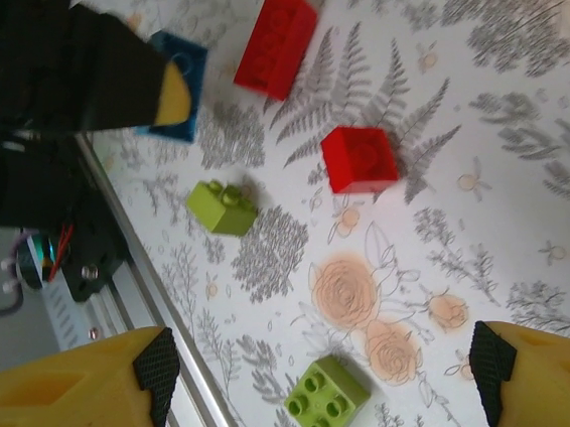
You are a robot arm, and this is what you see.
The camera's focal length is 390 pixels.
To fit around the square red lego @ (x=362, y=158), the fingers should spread 3.9 cm.
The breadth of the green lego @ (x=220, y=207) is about 4.4 cm.
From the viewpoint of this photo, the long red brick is 25.1 cm away.
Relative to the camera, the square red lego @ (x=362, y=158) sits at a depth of 20.4 cm.
